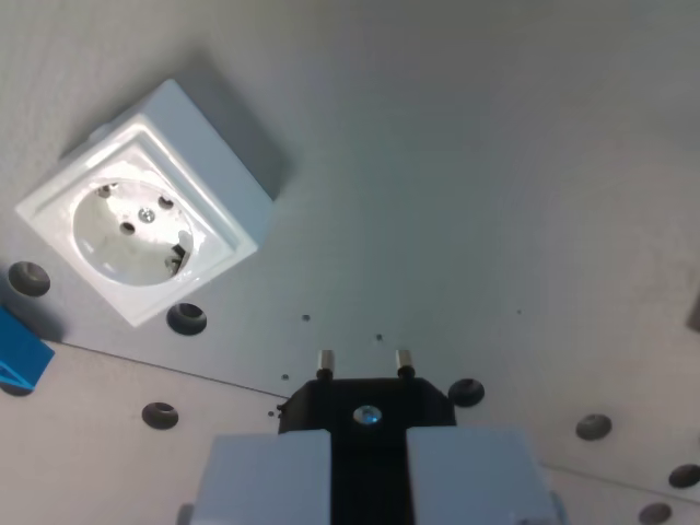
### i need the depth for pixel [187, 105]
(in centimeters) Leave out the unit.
25.6

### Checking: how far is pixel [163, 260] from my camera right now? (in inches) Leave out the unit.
9.9

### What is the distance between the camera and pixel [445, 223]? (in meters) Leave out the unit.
0.287

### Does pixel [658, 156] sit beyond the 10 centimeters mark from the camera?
yes

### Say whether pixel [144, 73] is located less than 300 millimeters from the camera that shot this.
yes

